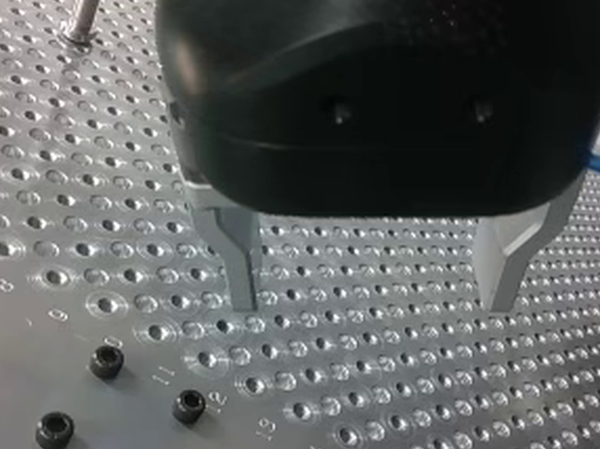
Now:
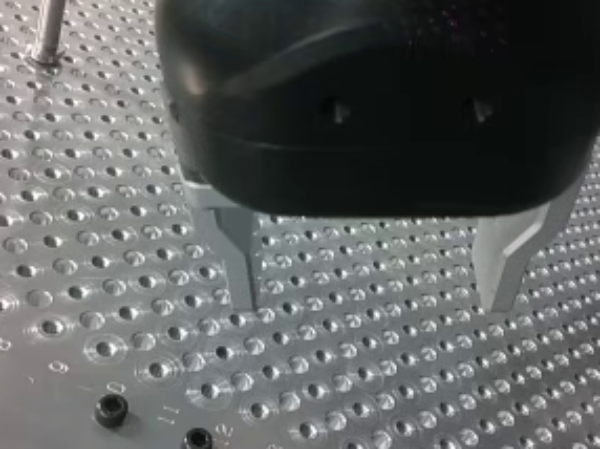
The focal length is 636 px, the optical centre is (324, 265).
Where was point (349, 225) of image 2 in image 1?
[358, 228]
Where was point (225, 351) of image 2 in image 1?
[225, 325]
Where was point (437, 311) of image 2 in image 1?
[440, 319]
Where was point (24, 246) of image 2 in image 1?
[37, 200]
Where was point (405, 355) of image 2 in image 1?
[405, 355]
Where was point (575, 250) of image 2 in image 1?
[580, 284]
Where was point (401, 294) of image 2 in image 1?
[405, 299]
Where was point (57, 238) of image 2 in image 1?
[71, 197]
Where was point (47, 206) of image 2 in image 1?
[64, 168]
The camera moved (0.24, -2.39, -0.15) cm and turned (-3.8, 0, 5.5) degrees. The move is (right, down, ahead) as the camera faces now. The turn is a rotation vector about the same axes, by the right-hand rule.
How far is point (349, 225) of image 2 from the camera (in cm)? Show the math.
In image 1: (358, 228)
Lens distortion: small
Without the rotation = (358, 228) rotated by (3.8, 0, -5.5) degrees = (352, 182)
Shift in y = 182 − 225 = -43 px
Pixels from centre = 182 − 265 = -83 px
Depth = (focal length × move down − pixels from centre × move ahead) / shift = (636 × (-2.39) − (-83) × (-0.15)) / (-43) = (-1520.04 − 12.45) / (-43) = -1532.49 / (-43) = 35.6 cm
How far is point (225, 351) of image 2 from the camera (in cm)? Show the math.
In image 1: (225, 325)
Lens distortion: small
Without the rotation = (225, 325) rotated by (3.8, 0, -5.5) degrees = (230, 292)
Shift in y = 292 − 351 = -59 px
Pixels from centre = 292 − 265 = 27 px
Depth = (focal length × move down − pixels from centre × move ahead) / shift = (636 × (-2.39) − 27 × (-0.15)) / (-59) = (-1520.04 − (-4.05)) / (-59) = -1515.99 / (-59) = 25.7 cm
